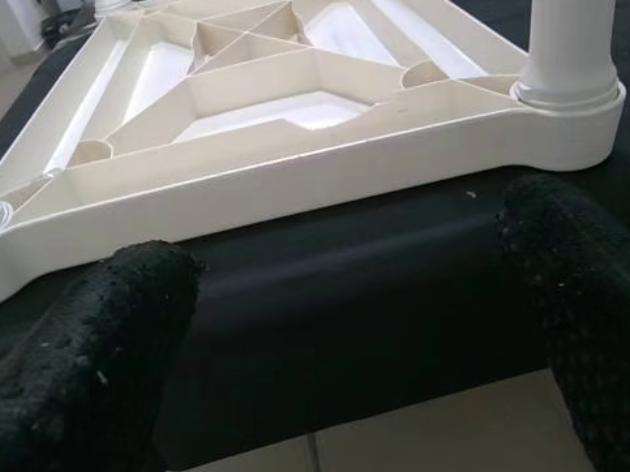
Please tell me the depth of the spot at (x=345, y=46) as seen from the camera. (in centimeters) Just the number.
46.8

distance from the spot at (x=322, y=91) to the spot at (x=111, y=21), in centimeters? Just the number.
37.6

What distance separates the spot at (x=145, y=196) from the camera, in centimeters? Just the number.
26.9

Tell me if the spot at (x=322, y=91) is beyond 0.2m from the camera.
yes

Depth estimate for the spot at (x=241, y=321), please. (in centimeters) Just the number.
25.6

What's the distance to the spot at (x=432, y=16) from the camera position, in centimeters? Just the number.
45.9

